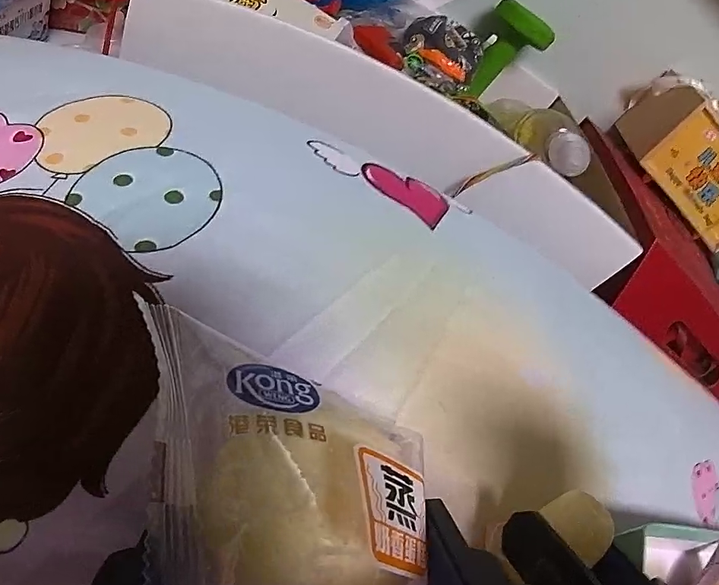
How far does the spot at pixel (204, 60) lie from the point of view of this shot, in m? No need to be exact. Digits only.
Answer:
0.26
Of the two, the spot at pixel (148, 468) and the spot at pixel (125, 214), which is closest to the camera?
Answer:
spot at pixel (148, 468)
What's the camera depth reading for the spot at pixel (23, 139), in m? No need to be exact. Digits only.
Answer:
0.16
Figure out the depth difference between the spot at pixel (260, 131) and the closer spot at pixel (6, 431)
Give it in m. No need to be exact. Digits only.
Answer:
0.13
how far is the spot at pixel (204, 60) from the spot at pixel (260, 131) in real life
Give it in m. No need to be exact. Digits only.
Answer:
0.09
